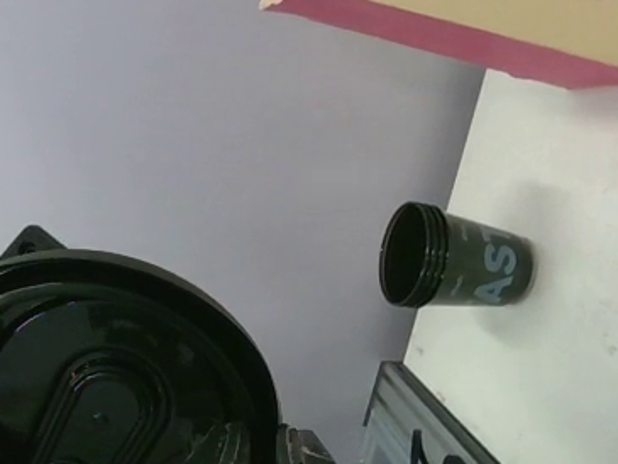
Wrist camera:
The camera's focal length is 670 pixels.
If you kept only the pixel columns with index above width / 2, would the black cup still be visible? yes
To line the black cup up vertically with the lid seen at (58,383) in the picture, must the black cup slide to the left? yes
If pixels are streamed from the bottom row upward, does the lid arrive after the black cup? no
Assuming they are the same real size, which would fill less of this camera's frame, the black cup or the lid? the black cup
